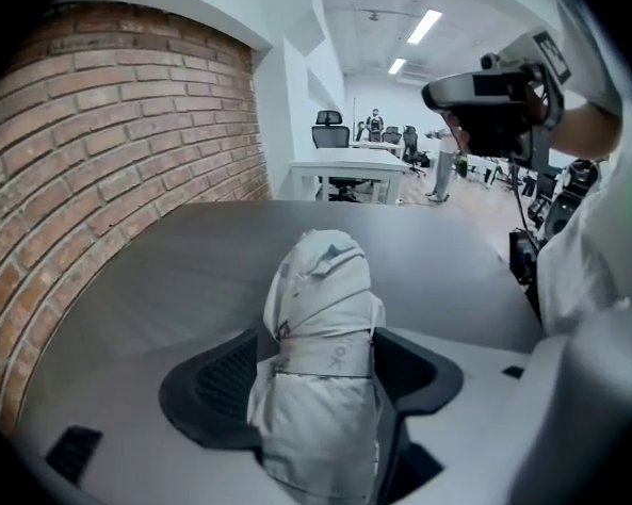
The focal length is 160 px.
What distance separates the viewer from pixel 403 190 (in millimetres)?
2640

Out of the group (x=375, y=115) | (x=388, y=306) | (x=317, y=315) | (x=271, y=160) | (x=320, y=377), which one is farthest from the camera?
(x=375, y=115)

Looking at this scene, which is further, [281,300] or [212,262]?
[212,262]

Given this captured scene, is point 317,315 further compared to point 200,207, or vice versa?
point 200,207

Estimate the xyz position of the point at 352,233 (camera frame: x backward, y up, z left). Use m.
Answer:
(-0.248, 0.029, -0.057)

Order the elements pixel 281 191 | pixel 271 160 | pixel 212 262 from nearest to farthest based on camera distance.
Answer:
pixel 212 262 → pixel 271 160 → pixel 281 191

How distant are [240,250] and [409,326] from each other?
23.7 cm

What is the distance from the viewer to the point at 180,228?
307mm

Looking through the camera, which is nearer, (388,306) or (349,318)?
(349,318)

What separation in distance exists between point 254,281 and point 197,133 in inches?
25.17

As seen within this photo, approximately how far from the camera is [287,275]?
0.366 ft

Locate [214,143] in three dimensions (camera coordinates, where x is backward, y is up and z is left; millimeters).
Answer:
(-517, 445, 414)

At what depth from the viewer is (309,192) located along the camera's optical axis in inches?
47.03

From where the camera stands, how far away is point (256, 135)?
776mm

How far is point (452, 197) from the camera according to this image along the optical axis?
2.445 meters

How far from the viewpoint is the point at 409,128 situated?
2.965m

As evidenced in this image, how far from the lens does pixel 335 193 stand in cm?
211.0

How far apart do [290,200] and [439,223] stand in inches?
12.76

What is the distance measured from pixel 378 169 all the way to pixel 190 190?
2.618 ft

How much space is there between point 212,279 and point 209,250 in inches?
2.81

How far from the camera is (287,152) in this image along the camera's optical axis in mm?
864

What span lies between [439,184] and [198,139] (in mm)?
3222

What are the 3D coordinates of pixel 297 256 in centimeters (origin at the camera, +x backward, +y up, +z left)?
(-11.7, -0.3, 1.3)
